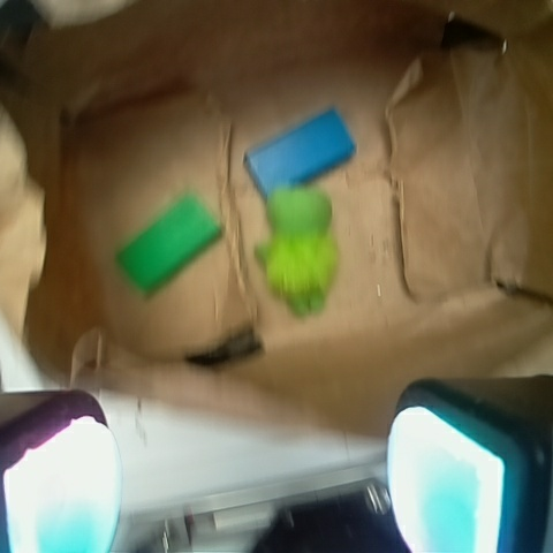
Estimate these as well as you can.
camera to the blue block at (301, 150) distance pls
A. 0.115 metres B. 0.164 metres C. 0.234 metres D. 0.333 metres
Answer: C
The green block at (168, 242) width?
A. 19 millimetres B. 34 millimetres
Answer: B
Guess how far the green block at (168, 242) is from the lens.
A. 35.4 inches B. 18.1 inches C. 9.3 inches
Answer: C
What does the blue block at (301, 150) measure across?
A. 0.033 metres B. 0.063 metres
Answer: A
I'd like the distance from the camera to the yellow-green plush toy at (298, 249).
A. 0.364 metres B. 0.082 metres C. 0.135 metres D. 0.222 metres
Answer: D
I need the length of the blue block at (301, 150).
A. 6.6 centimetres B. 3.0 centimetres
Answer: A
